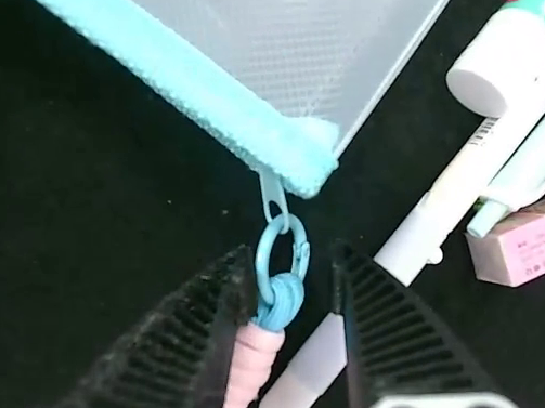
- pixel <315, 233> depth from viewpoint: 14.0 cm
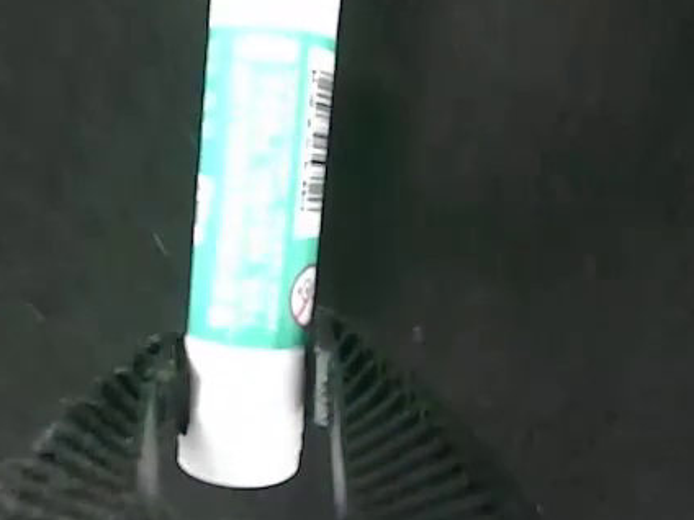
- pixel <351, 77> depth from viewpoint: 16.6 cm
